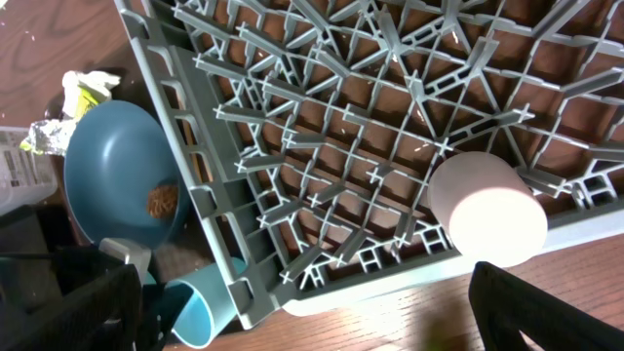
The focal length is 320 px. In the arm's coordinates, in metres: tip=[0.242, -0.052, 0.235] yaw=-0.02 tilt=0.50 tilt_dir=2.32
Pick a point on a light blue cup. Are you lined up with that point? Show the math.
Light blue cup: at (193, 331)
Where the gripper would land: (395, 190)
Error right in the image ≈ -0.198 m
Error up in the image ≈ -0.153 m
Image right, in the arm's axes = (cos(yaw), sin(yaw)) = (cos(-0.02), sin(-0.02)) = (1.000, -0.020)
Image up, in the arm's axes = (-sin(yaw), cos(yaw)) = (0.020, 1.000)
Move = error right × image right + error up × image up = -0.198 × (1.000, -0.020) + (-0.153) × (0.020, 1.000) = (-0.201, -0.149) m
Goal = tip + move = (0.242, -0.052) + (-0.201, -0.149) = (0.041, -0.201) m
Distance to move = √((-0.201)² + (-0.149)²) = 0.250 m
Lined up (within 0.02 m)? 0.250 ≥ 0.02, so no
